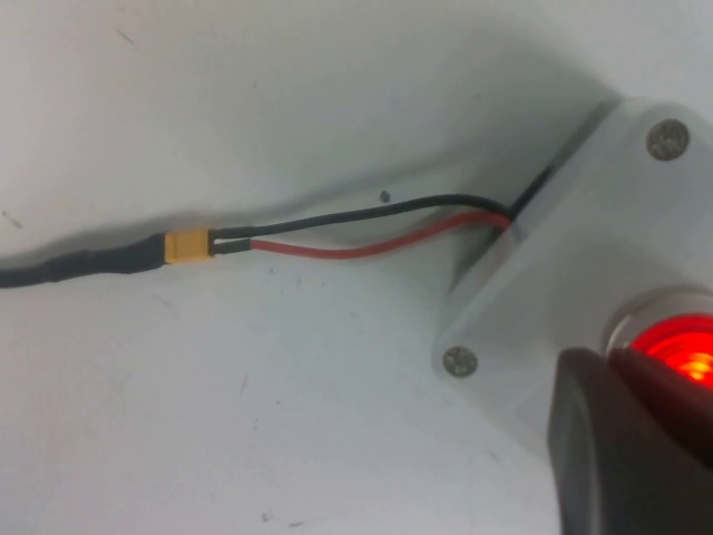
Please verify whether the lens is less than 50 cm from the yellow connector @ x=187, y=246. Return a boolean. true
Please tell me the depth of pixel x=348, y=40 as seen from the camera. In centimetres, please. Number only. 19.4
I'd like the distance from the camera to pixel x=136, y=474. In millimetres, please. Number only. 253
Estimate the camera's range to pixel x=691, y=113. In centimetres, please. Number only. 16.8
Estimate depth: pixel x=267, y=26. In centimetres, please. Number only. 19.8
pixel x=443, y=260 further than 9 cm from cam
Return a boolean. true
